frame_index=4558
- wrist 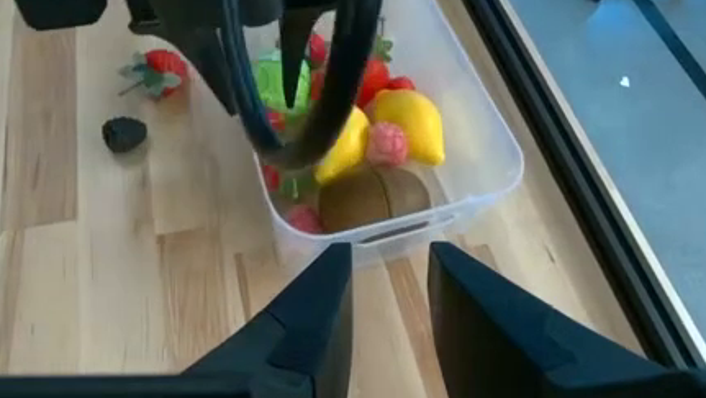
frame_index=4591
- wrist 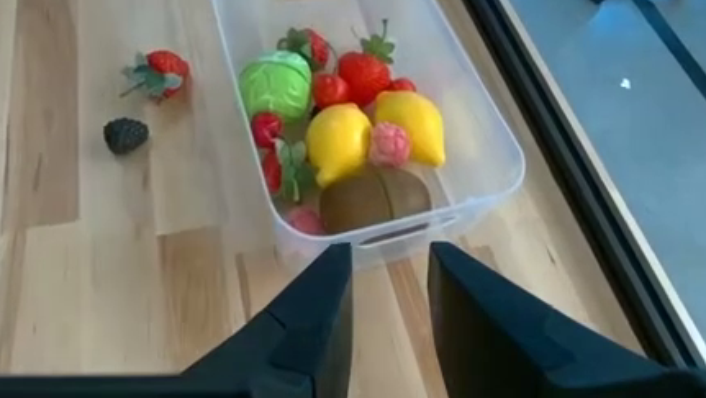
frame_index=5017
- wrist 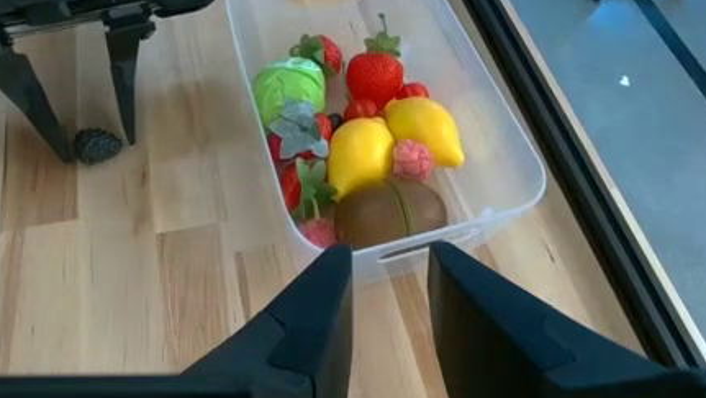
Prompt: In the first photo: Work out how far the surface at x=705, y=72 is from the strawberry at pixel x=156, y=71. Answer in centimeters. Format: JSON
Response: {"value_cm": 189}

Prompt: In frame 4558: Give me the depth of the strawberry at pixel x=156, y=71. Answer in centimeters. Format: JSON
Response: {"value_cm": 37}

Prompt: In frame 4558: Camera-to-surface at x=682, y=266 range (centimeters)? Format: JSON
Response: {"value_cm": 135}

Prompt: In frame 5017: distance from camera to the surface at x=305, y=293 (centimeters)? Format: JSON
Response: {"value_cm": 8}

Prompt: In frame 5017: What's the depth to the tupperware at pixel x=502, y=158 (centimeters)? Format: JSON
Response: {"value_cm": 33}

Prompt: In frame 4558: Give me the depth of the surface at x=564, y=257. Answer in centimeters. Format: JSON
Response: {"value_cm": 35}

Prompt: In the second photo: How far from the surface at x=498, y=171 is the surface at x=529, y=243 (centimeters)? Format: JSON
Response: {"value_cm": 6}

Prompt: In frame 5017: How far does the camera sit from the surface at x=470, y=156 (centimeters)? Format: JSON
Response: {"value_cm": 35}

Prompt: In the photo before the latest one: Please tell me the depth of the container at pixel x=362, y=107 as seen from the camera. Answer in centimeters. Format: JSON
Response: {"value_cm": 36}

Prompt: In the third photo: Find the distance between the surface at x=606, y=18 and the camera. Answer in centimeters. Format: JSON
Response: {"value_cm": 177}

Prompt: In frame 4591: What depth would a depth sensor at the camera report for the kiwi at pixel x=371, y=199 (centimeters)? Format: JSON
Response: {"value_cm": 31}

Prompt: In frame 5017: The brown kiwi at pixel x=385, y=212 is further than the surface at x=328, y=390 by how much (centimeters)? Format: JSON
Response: {"value_cm": 23}

